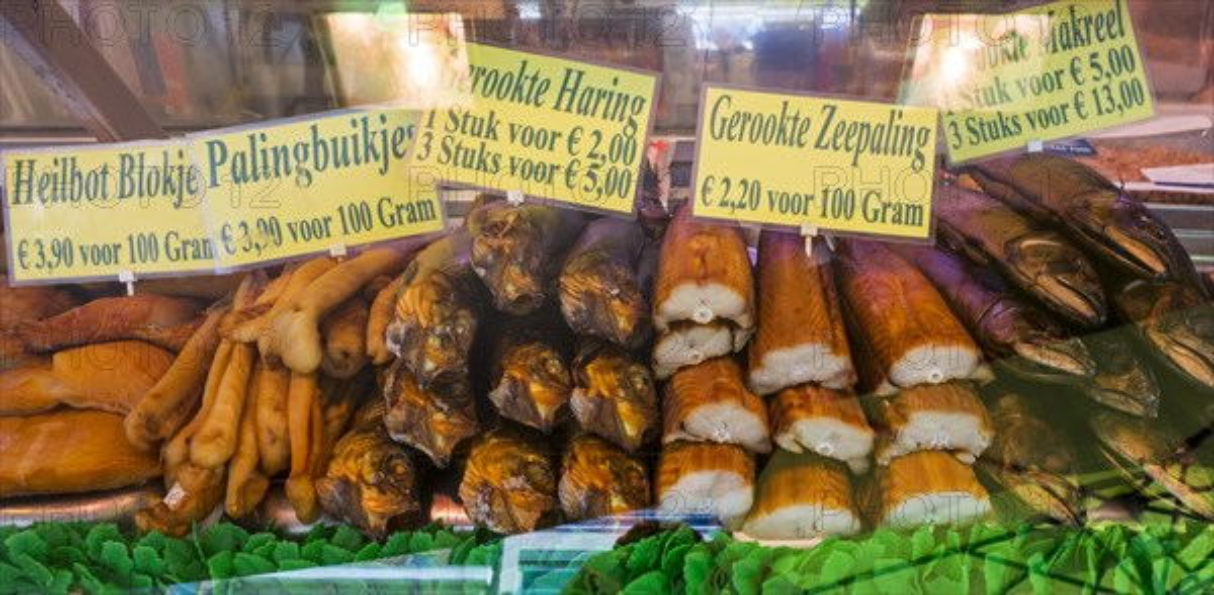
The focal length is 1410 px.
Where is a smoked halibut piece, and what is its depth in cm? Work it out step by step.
Position in the image: (116, 322)
Edge pixels: (19, 332), (201, 312)
Span in the image = sqrt((201 - 19)**2 + (332 - 312)**2) = 183 px
True span ~ 13.0 cm
Depth = focal length * true span / span in the image = 1410 * 13.0 / 183 = 100.2 cm
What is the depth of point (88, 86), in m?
1.013
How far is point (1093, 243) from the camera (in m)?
0.944
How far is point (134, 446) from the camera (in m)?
0.954
